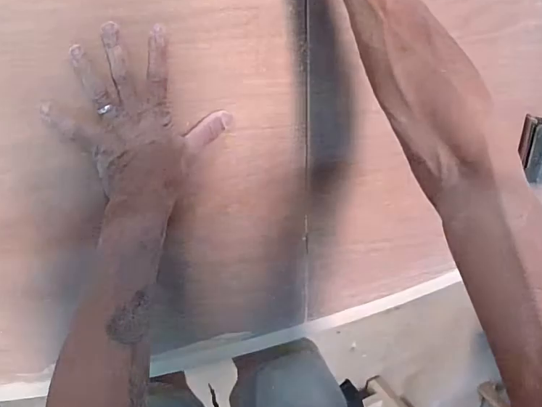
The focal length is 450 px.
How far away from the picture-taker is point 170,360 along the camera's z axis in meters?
0.535

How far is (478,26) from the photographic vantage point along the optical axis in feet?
1.652

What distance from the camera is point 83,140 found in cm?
36.4

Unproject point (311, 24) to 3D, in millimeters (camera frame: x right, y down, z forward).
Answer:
(42, -184, 433)

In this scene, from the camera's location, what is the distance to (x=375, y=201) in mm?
547

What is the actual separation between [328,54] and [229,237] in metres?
0.224

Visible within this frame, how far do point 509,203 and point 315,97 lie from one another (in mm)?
280

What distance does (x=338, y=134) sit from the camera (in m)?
0.494

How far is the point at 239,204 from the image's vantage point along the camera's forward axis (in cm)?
47.3

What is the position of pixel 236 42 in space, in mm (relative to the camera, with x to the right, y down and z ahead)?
(-33, -154, 407)

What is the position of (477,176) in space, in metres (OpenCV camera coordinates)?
(0.128, -0.015, 0.255)

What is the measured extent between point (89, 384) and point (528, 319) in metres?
0.245

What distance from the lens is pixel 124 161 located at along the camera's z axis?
36.2cm

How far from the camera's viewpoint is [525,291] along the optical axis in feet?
0.617

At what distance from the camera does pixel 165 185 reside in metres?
0.357
